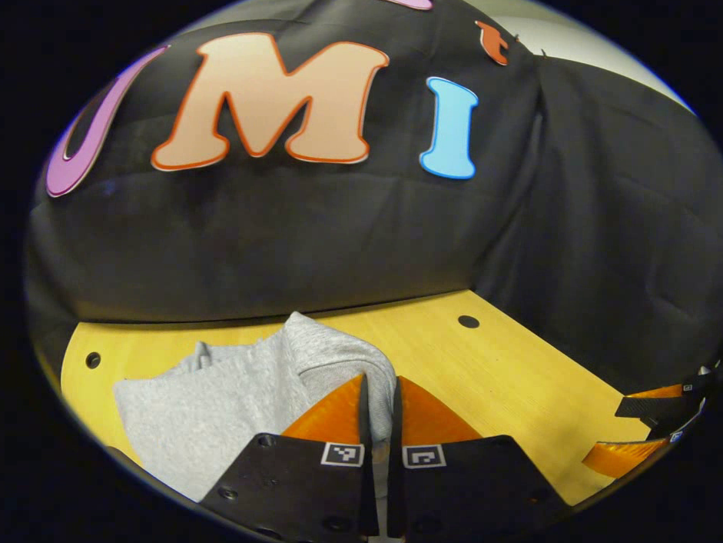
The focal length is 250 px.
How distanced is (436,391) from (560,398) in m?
0.23

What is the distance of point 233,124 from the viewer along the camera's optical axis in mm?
250

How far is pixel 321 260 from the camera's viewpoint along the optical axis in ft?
1.32

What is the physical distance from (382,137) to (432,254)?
269 millimetres

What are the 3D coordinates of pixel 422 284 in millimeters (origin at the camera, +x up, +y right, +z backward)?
(-30, 125, -497)

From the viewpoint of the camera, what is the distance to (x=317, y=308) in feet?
1.47

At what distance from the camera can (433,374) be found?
340 mm

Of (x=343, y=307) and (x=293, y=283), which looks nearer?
(x=293, y=283)

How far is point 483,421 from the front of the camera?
0.24 meters

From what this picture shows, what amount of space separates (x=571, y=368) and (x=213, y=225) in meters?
0.69

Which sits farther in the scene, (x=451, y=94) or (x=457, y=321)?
(x=457, y=321)

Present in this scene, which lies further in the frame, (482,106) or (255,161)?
(482,106)

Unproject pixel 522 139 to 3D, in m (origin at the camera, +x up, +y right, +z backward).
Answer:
(0.371, 0.380, -0.420)

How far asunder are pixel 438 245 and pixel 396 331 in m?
0.21

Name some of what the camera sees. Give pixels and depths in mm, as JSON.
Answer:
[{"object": "soft grey knit garment", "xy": [231, 408], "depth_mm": 224}, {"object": "yellow wooden table", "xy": [493, 371], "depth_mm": 341}]

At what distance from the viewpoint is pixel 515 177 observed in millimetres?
462

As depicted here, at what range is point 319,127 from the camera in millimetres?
297

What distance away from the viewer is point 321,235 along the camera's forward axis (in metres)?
0.38
